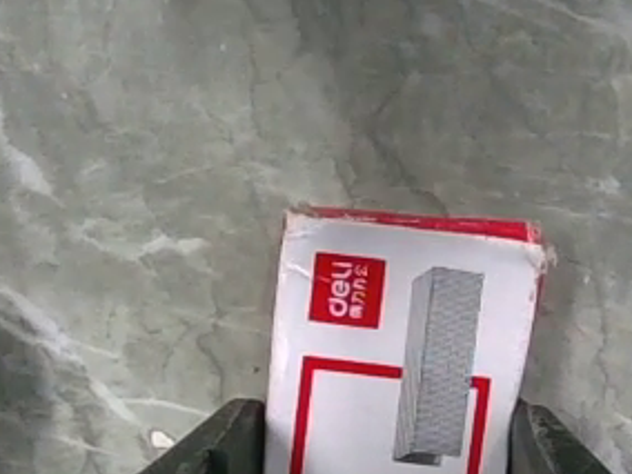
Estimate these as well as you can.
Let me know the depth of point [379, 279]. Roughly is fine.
Somewhere near 14 cm.
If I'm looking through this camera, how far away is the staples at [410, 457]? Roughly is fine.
Roughly 14 cm from the viewpoint.
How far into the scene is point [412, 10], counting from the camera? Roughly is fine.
Maybe 15 cm.
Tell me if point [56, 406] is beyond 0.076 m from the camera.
Yep
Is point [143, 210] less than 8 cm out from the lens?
Nope
